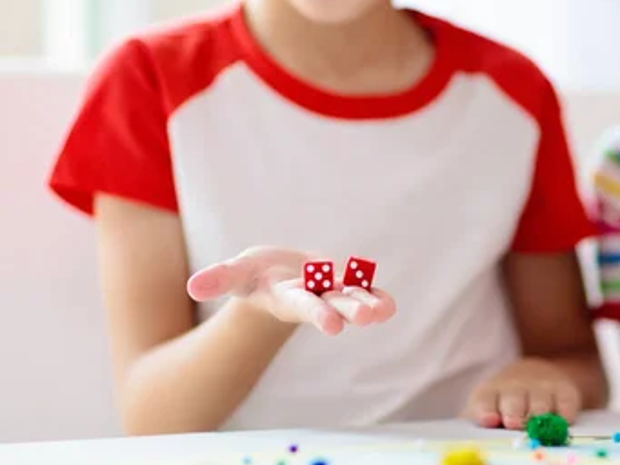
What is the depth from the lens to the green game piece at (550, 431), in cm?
111.9
